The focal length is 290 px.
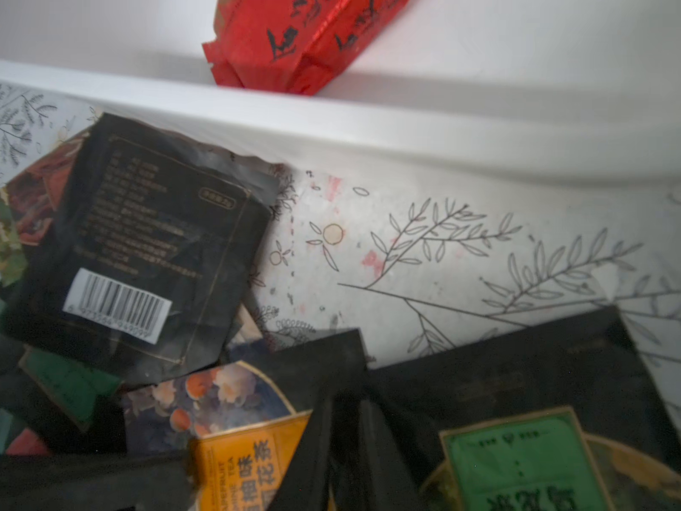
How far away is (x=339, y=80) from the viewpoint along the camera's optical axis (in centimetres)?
11.9

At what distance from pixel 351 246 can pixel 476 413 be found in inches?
2.57

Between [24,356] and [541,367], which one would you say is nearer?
[541,367]

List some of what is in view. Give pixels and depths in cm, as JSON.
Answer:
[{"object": "red packet", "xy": [294, 40], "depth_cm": 10.8}]

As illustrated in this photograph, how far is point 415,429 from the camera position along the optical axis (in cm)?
9.0

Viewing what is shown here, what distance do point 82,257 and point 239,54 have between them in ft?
0.318

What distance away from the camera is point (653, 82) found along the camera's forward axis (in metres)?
0.081

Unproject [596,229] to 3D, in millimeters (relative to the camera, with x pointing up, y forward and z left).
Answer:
(7, 84, -76)

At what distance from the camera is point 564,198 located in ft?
0.287

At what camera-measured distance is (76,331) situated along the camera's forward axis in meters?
0.110

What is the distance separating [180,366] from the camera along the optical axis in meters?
0.110

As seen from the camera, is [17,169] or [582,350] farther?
[17,169]

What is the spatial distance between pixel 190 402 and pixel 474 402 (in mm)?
99

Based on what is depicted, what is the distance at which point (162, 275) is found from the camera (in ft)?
0.365

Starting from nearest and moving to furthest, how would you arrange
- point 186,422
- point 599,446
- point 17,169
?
point 599,446 → point 186,422 → point 17,169

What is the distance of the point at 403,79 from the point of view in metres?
0.109

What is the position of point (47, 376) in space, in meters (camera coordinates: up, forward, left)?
(-0.042, 0.109, 0.110)

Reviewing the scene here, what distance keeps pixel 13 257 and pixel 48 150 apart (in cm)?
10.2
